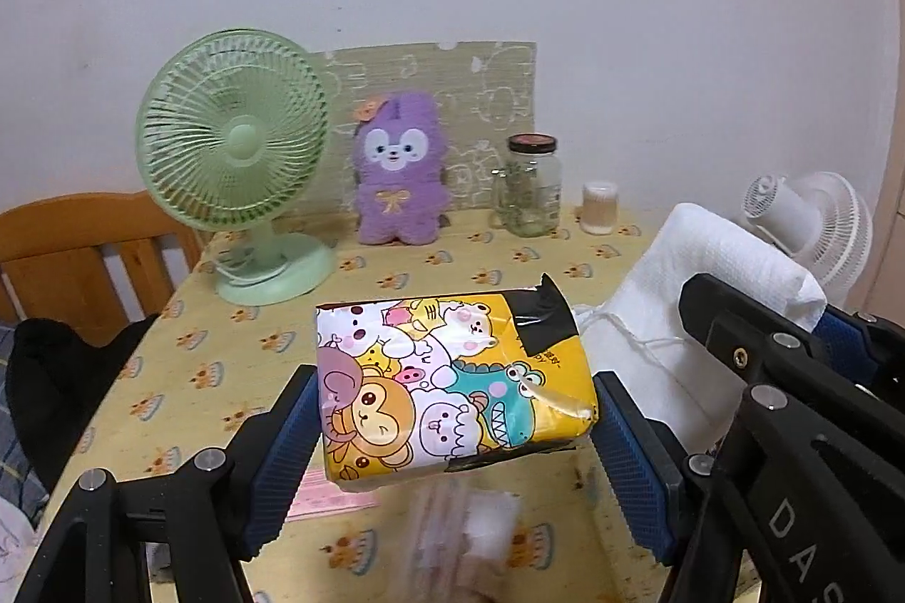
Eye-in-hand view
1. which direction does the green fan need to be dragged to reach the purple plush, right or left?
Right
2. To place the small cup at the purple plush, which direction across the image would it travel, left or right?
Left
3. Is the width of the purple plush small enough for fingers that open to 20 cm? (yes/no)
Yes
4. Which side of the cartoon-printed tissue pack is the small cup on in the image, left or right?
Right
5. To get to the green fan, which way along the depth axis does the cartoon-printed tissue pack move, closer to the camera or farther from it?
Farther
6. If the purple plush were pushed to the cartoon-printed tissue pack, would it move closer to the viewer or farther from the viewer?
Closer
